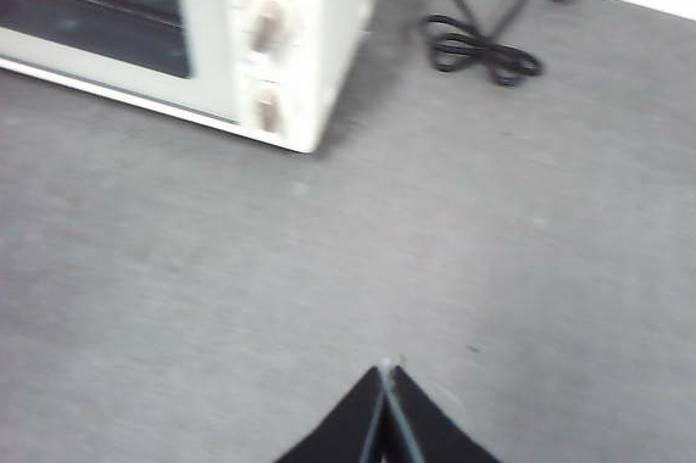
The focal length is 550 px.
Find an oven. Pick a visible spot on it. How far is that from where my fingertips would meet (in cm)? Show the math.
Where the fingertips would meet: at (386, 379), depth ~ 13.4 cm
Oven: at (318, 56), depth ~ 39.1 cm
Forward = object depth - fingertip depth = 39.1 - 13.4 = 25.7 cm
Right of the fingertips ~ -4.9 cm
Down from the fingertips ~ -18.0 cm
Distance = sqrt(forward**2 + right**2 + down**2) = sqrt(25.7**2 + (-4.9)**2 + (-18.0)**2) = 31.8 cm
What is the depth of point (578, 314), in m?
0.478
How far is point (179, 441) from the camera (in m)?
0.376
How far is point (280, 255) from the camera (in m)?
0.458
